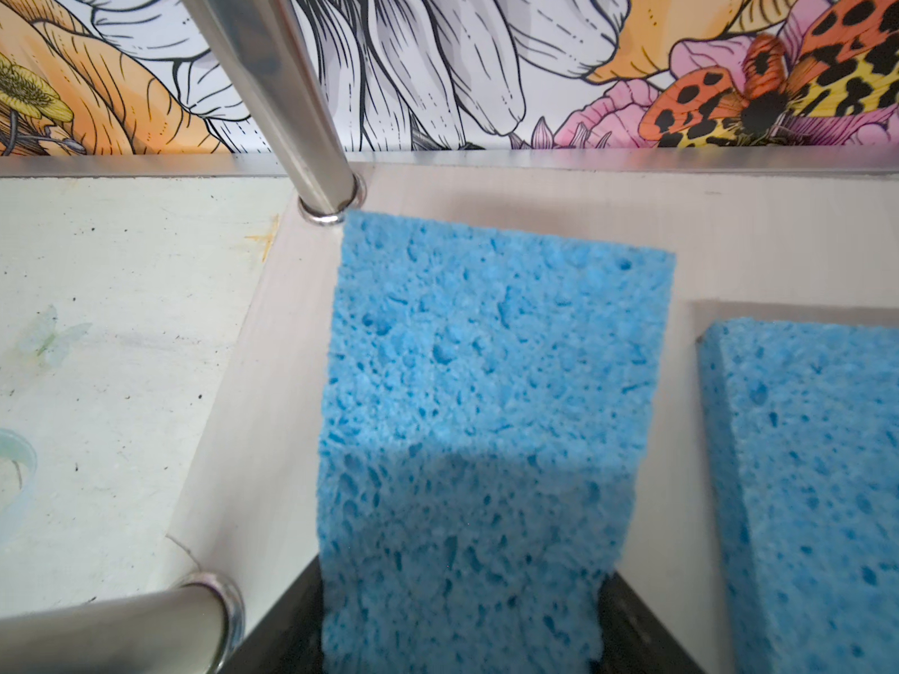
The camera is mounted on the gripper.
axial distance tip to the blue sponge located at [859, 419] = 2.3 centimetres
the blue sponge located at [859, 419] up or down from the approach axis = up
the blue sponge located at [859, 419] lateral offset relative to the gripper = right: 11.3 centimetres
